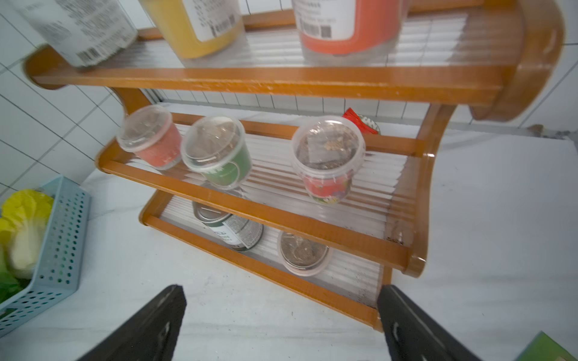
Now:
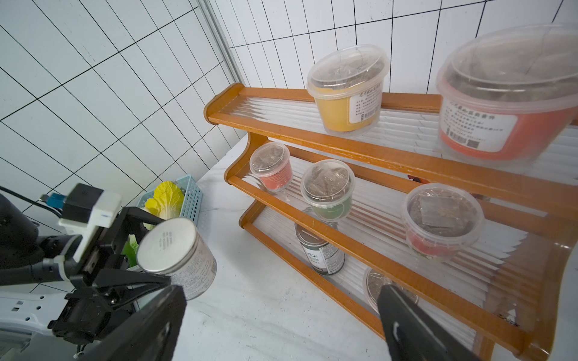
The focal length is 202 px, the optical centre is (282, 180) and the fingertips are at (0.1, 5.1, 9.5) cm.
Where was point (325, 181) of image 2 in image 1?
[210, 139]
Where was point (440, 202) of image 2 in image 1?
[326, 137]
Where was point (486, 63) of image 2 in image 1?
out of view
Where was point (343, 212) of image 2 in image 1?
[239, 174]
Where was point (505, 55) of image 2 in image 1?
out of view
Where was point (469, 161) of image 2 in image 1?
[329, 63]
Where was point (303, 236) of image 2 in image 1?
[204, 214]
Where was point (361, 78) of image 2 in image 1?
out of view
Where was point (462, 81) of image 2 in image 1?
out of view
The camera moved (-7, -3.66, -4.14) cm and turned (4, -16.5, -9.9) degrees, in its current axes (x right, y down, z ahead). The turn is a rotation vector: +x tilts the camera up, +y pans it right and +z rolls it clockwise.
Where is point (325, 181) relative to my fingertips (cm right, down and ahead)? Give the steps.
Same point in image 1: (210, 139)
Lens distortion: small
Corrected for the turn = (210, 139) rotated by (-4, 16.5, 9.9) degrees = (278, 149)
Disparity in x = 278 − 325 = -47 px
Pixels from centre = 278 − 282 = -4 px
Depth = (focal length × move right − pixels from centre × move ahead) ÷ disparity = (202 × (-7) − (-4) × (-4.14)) ÷ (-47) = (-1414 − 16.56) ÷ (-47) = -1430.56 ÷ (-47) = 30.4 cm
Right of the camera = (x − centre x) × depth ÷ focal length = (325 − 282) × 30.4 ÷ 202 = 6.5 cm
Down from the camera = (y − centre y) × depth ÷ focal length = (181 − 180) × 30.4 ÷ 202 = 0.2 cm
Offset = (right, down, depth) − fingertips = (6.5, 0.2, 30.4) − (0.1, 5.1, 9.5) = (6.4, -4.9, 20.9) cm
Between the fingers? no
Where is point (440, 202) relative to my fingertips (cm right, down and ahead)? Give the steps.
Same point in image 1: (326, 137)
Lens distortion: small
Corrected for the turn = (326, 137) rotated by (-4, 16.5, 9.9) degrees = (398, 162)
Disparity in x = 398 − 440 = -42 px
Pixels from centre = 398 − 282 = 116 px
Depth = (focal length × move right − pixels from centre × move ahead) ÷ disparity = (202 × (-7) − 116 × (-4.14)) ÷ (-42) = (-1414 − (-480.24)) ÷ (-42) = -933.76 ÷ (-42) = 22.2 cm
Right of the camera ≈ 17.5 cm
Down from the camera ≈ 2.3 cm
Offset = (right, down, depth) − fingertips = (17.5, 2.3, 22.2) − (0.1, 5.1, 9.5) = (17.4, -2.8, 12.7) cm
Between the fingers? no
